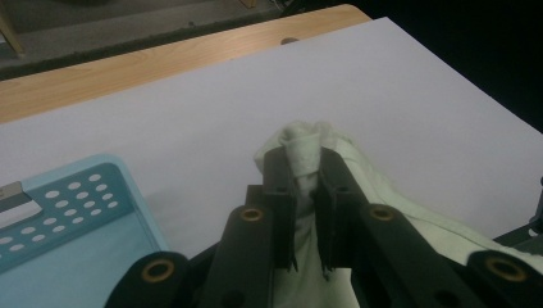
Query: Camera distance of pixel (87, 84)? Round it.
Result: The camera is 38cm from pixel (87, 84).
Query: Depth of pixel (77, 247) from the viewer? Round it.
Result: I'd estimate 25cm.
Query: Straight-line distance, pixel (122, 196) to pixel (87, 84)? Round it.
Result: Roughly 22cm in a straight line.
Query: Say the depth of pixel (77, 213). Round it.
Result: It's about 24cm away.
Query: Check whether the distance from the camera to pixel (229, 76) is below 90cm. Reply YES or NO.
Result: YES.
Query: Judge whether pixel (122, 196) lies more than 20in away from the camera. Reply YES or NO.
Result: NO.
